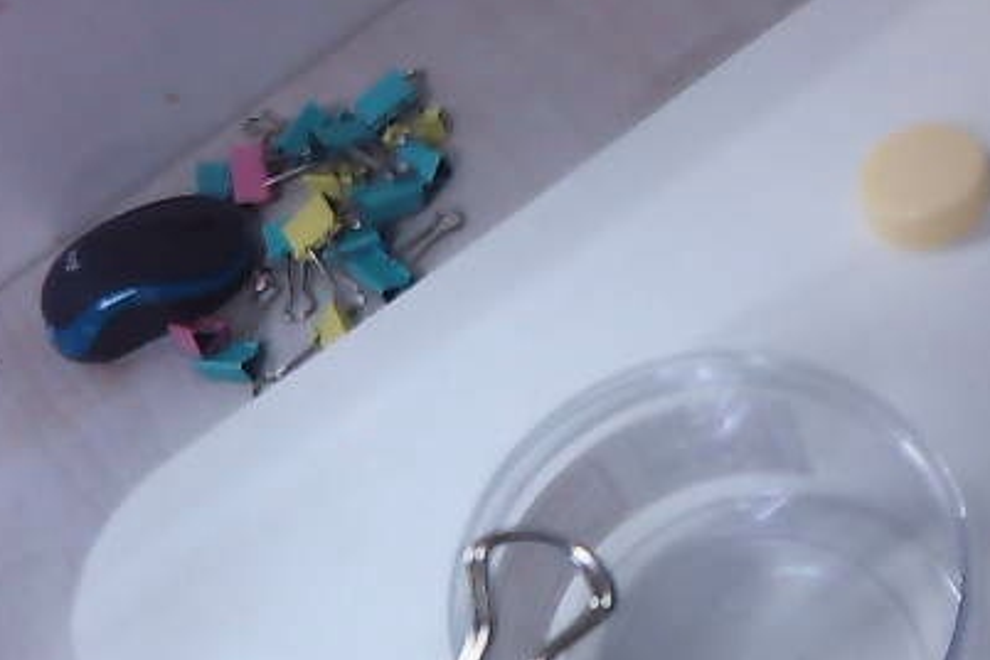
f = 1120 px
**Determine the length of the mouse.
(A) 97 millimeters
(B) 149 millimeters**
(A)

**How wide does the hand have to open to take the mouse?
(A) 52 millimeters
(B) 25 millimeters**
(A)

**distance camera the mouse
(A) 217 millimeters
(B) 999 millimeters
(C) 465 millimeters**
(C)

